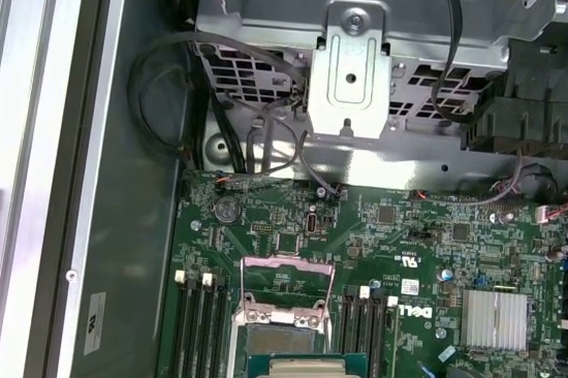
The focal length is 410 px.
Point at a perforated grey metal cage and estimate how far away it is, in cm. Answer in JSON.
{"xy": [352, 65], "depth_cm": 24.4}
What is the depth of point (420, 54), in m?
0.25
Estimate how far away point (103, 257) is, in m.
0.21
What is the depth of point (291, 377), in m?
0.15
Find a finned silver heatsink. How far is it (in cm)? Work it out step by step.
Location: (494, 319)
Edges: (462, 318), (527, 323)
Span in the image = √((527 - 462)² + (323 - 318)²) = 65 px
Real span ≈ 4.7 cm
Distance = focal length × real span / span in the image = 410 × 4.7 / 65 = 29.6 cm
